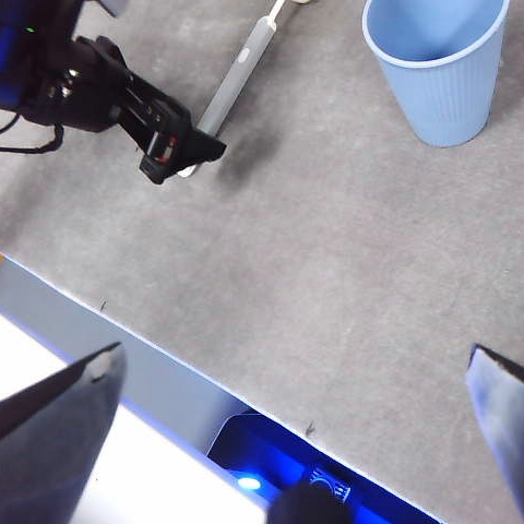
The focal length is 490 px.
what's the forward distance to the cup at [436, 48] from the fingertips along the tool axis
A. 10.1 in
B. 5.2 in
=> A
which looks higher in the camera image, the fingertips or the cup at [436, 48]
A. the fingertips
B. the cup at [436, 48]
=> B
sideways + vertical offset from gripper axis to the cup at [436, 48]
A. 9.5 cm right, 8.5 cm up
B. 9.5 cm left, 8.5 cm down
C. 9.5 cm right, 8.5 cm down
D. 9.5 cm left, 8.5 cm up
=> A
